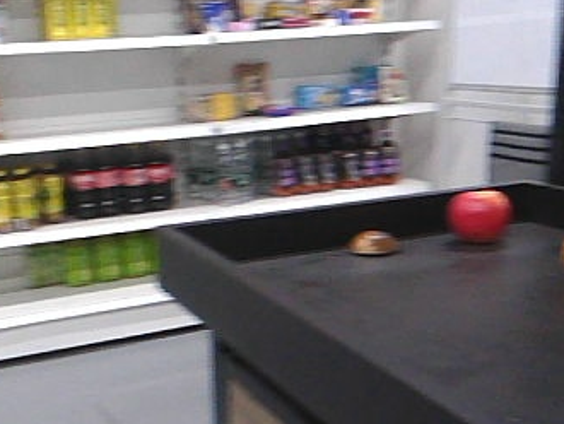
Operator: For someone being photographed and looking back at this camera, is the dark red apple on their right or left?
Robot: Left
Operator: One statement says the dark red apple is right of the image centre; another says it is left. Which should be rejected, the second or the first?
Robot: The second
